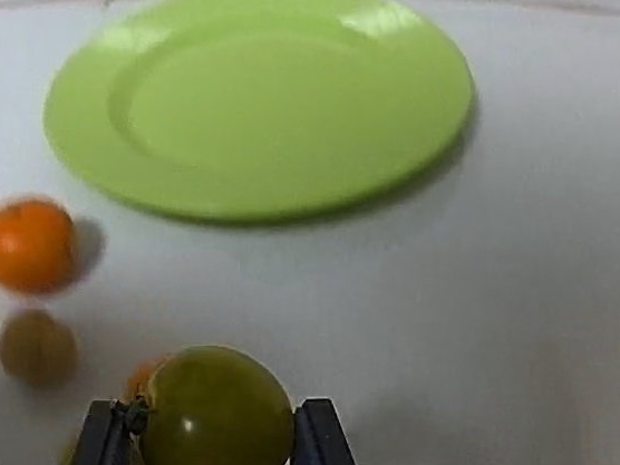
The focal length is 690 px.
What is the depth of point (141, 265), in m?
0.282
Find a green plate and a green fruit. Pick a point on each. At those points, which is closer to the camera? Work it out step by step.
Green plate: at (252, 99), depth ≈ 35.4 cm
Green fruit: at (214, 436), depth ≈ 10.9 cm
Depths: 10.9 < 35.4
Closer: green fruit
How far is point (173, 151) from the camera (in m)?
0.328
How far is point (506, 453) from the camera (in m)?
0.200
